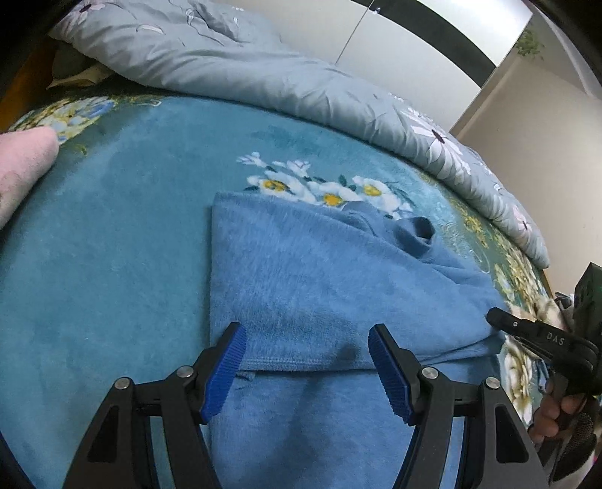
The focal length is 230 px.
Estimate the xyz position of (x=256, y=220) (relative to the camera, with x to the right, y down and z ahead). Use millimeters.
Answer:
(-35, -31, 160)

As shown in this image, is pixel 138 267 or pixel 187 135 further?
pixel 187 135

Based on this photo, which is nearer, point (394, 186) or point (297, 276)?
point (297, 276)

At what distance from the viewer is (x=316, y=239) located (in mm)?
167

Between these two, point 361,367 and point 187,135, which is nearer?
point 361,367

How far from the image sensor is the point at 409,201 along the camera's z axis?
0.316m

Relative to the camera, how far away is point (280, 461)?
95 mm

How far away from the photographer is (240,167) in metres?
0.225

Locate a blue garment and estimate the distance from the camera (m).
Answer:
(301, 271), 0.146 m

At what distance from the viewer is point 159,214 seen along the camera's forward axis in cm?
15.7

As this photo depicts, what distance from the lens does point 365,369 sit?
14.6cm

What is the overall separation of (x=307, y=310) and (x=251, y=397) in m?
0.061

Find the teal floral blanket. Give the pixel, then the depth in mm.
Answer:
(113, 245), 128 mm

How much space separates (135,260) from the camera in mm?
131

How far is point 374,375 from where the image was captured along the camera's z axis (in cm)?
14.6

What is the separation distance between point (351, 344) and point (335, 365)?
0.015 m

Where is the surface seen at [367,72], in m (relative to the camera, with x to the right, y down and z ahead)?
(0.410, -1.271, 1.092)

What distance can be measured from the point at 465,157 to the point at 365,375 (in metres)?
0.596

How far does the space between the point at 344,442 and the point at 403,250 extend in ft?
0.562
